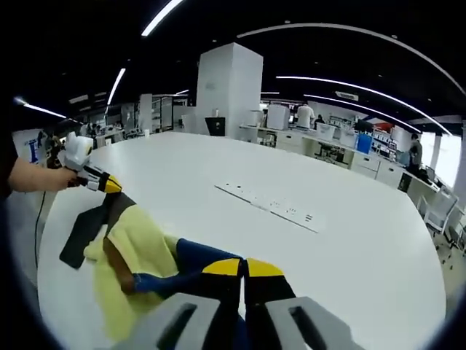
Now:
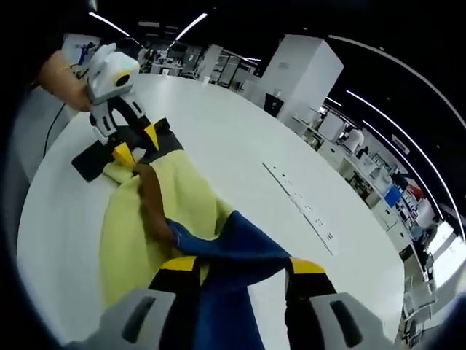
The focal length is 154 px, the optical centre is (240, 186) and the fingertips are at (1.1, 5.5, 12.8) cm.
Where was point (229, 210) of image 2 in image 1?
[175, 241]
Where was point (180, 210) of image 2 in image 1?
[142, 262]
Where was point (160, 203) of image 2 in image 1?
[124, 264]
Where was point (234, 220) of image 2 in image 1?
[179, 249]
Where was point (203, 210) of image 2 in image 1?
[159, 252]
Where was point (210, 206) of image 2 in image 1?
[162, 246]
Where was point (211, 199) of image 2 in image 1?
[160, 239]
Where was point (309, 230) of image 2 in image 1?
[282, 223]
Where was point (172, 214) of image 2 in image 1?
[136, 268]
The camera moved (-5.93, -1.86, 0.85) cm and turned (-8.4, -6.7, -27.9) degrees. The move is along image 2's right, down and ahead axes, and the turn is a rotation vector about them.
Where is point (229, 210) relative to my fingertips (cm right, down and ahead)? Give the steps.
In image 1: (175, 241)
Lens distortion: too large to triangulate
Depth by eye ≈ 17.3 cm
Right of the camera = (x - centre x) · depth / focal length = (229 - 240) · 17.3 / 154 = -1.2 cm
Down from the camera = (y - centre y) · depth / focal length = (210 - 186) · 17.3 / 154 = 2.7 cm
Offset = (right, down, depth) - fingertips = (-1.2, 2.7, 17.3) - (1.1, 5.5, 12.8) = (-2.3, -2.8, 4.5) cm
Between the fingers? no
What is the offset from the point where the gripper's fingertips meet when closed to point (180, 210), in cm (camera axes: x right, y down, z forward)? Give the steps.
In image 1: (142, 262)
Lens distortion: too large to triangulate
Depth by eye ≈ 15.7 cm
Right of the camera ≈ -6.6 cm
Down from the camera ≈ 2.6 cm
Offset = (right, down, depth) - fingertips = (-6.6, 2.6, 15.7) - (1.1, 5.5, 12.8) = (-7.7, -2.9, 2.9) cm
Between the fingers? no
